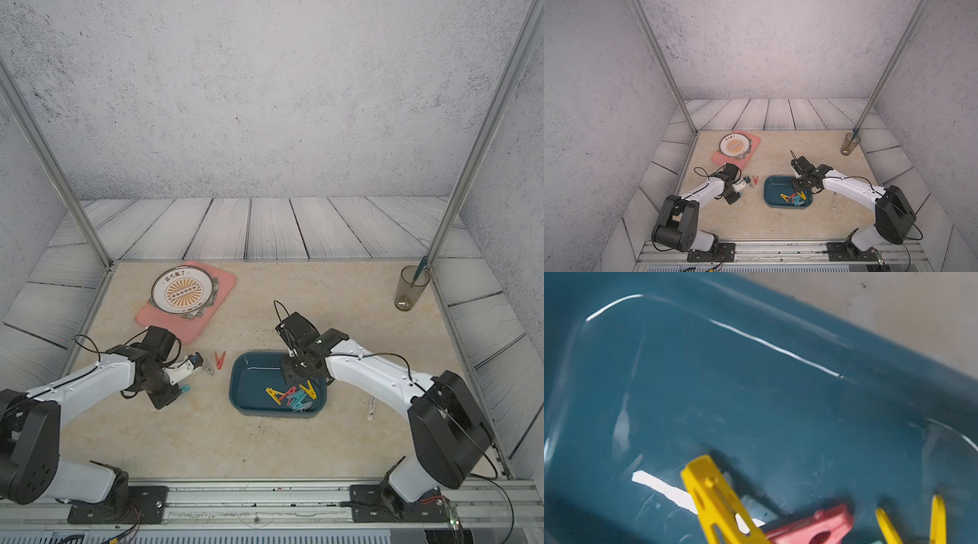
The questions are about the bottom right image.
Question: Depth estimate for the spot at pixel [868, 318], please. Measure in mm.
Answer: Around 158mm.

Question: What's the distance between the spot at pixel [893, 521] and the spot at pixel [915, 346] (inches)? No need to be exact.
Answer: About 3in.

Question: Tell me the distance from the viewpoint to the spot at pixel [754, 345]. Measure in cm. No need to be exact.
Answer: The depth is 17cm.

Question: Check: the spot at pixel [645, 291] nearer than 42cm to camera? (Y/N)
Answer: Y

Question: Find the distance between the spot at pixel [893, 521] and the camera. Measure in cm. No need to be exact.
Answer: About 17cm.

